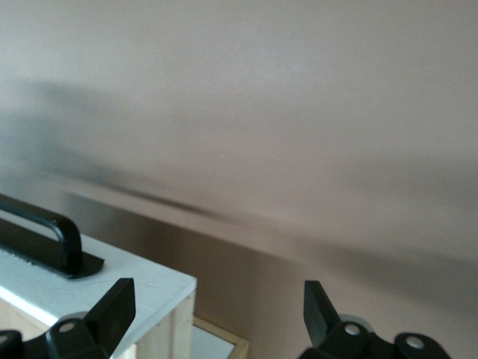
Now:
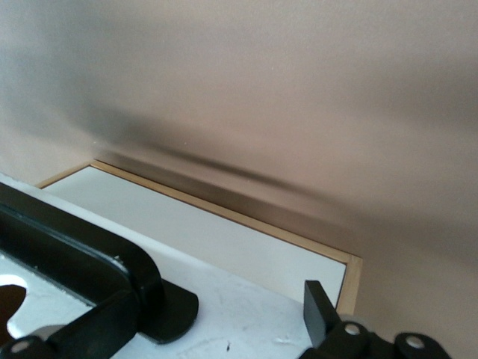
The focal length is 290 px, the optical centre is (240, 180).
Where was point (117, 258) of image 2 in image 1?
moved
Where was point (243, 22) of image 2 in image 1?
[166, 179]
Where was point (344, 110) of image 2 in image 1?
[224, 236]
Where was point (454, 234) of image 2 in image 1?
[298, 324]
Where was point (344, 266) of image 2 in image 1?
[233, 346]
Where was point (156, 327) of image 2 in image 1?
moved
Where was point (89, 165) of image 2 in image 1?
hidden
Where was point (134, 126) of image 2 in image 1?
[96, 233]
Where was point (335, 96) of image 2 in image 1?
[219, 227]
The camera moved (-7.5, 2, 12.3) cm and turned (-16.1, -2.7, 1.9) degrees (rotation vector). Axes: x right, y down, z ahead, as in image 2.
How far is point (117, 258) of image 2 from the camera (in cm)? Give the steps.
Same point in image 1: it moved, so can't triangulate
Depth ≈ 13.4 cm
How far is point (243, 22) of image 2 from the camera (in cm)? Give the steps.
Same point in image 1: (166, 179)
Lens distortion: small
Without the rotation = (166, 179) rotated by (16.1, 2.7, -1.9) degrees = (176, 98)
Shift in y = 98 - 22 = 76 px
Pixels from centre = 98 - 180 = -82 px
Depth = (focal length × move down - pixels from centre × move ahead) / shift = (290 × 2 - (-82) × 12.3) / 76 = (580 - (-1008.6)) / 76 = 1588.6 / 76 = 20.9 cm
